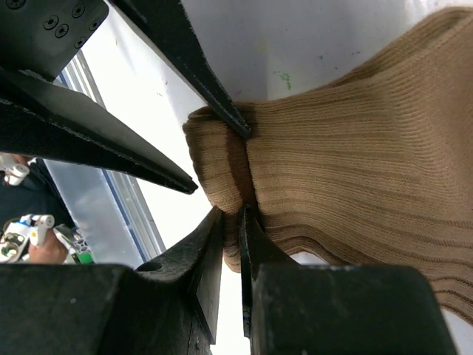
* **the long tan-brown sock sideways correction:** right 1.8 in
* **lens-to-long tan-brown sock distance:** 4.1 in
